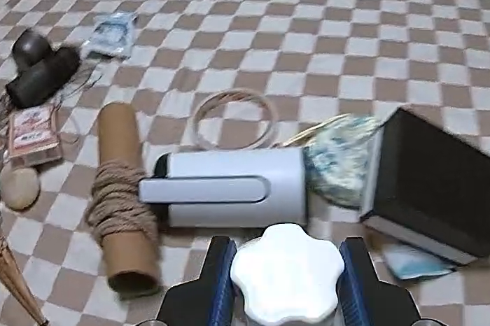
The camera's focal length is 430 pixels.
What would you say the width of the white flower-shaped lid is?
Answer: 2.7 centimeters
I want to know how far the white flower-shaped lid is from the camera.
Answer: 10.1 centimeters
